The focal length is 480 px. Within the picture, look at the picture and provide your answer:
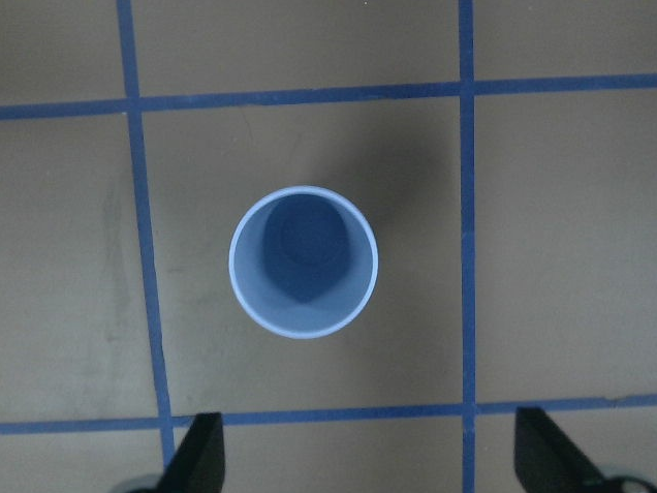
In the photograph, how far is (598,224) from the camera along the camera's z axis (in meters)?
0.35

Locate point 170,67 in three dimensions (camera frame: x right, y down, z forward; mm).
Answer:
(-110, -124, 335)

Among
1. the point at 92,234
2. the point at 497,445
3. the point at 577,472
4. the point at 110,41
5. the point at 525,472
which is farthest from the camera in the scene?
the point at 497,445

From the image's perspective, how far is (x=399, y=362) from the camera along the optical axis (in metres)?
0.37

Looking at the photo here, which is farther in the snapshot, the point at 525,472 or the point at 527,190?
the point at 527,190

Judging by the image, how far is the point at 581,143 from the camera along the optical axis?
341mm

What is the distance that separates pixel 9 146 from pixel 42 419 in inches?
8.28

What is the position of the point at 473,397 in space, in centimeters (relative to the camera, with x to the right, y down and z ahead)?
(11.3, 11.7, 37.2)

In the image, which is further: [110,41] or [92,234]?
[92,234]

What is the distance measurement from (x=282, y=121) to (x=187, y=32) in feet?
0.29

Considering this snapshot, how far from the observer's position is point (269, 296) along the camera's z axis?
286 millimetres

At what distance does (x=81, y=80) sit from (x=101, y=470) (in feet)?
0.98

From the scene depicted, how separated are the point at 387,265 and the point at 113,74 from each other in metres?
0.24

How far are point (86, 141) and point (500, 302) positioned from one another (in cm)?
32.4

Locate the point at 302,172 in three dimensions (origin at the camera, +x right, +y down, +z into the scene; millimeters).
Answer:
(-19, -54, 346)

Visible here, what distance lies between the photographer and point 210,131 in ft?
1.12

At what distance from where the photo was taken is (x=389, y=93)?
0.34 metres

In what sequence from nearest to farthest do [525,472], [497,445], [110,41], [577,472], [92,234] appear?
[577,472]
[525,472]
[110,41]
[92,234]
[497,445]

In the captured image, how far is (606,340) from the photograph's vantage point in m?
0.36

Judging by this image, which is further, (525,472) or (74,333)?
(74,333)

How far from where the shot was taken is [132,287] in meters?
0.36

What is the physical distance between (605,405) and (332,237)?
252mm

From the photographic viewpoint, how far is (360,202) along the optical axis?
1.145ft
